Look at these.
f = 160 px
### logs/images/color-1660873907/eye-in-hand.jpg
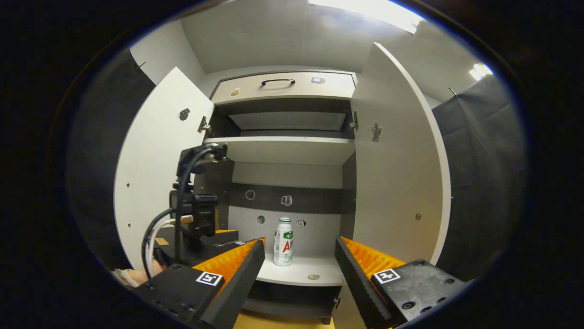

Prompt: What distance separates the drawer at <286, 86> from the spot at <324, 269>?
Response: I'd say 687 millimetres.

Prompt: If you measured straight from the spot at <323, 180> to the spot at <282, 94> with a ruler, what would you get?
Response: About 388 millimetres.

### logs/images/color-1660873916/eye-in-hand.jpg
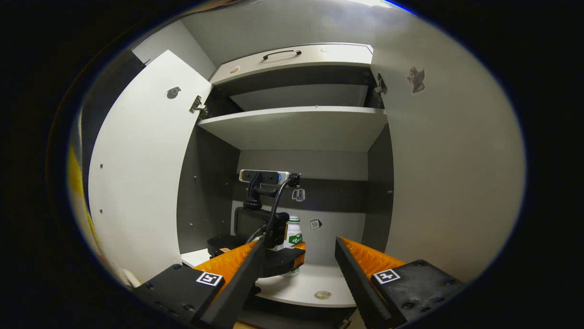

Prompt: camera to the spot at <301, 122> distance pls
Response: The spot at <301, 122> sits about 338 millimetres away.

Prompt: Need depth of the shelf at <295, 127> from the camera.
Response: The depth is 363 millimetres.

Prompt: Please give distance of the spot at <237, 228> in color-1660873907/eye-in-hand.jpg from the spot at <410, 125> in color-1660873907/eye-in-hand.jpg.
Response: That's roughly 682 millimetres.

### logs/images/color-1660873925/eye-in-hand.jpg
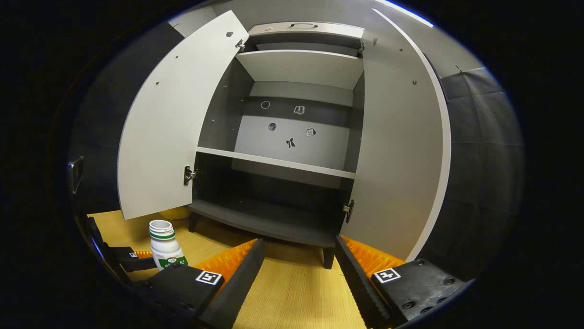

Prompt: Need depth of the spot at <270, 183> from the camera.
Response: The spot at <270, 183> sits about 639 millimetres away.

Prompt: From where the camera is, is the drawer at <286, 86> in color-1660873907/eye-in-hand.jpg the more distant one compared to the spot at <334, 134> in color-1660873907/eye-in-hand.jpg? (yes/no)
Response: no

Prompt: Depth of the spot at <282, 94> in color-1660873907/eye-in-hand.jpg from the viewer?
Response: Roughly 429 millimetres.

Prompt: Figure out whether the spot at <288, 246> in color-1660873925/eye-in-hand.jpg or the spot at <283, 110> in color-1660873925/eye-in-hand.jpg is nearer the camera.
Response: Pretty sure it's the spot at <288, 246> in color-1660873925/eye-in-hand.jpg.

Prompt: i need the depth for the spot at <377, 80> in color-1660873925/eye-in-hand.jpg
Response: The depth is 257 millimetres.

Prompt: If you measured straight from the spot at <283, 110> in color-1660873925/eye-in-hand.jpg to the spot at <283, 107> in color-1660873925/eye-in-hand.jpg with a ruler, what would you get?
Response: Looks like 16 millimetres.

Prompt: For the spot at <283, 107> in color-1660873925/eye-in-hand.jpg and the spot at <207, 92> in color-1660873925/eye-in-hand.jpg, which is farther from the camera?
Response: I think the spot at <283, 107> in color-1660873925/eye-in-hand.jpg.

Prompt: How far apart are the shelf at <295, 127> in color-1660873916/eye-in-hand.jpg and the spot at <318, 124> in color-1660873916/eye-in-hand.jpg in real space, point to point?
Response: Best guess: 57 millimetres.

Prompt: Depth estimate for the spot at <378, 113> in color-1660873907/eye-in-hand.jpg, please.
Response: Around 234 millimetres.

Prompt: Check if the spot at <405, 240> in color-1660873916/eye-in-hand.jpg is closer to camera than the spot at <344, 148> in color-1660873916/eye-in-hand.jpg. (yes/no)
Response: yes

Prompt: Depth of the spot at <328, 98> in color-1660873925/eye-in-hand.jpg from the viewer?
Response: I'd say 600 millimetres.

